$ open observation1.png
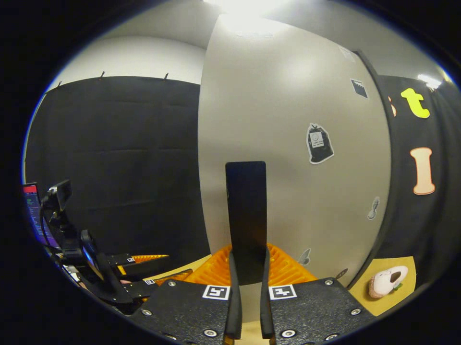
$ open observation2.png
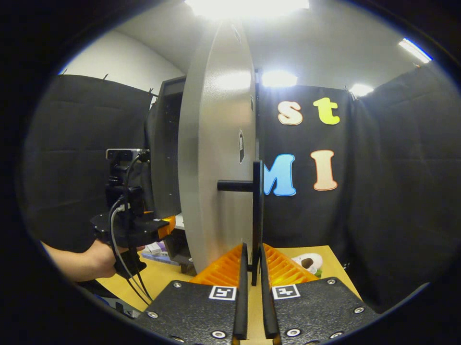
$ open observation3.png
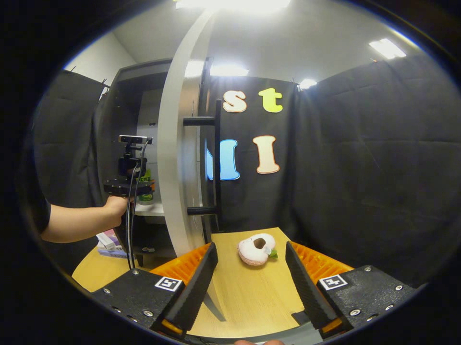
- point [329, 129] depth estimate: 82.1 centimeters
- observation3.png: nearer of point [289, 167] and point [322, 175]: point [322, 175]
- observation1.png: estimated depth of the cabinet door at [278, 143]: 14.8 centimeters
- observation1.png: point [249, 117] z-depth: 14.5 centimeters
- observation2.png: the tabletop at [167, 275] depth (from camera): 52.7 centimeters
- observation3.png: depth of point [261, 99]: 112.5 centimeters
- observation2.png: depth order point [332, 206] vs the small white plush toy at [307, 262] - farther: point [332, 206]
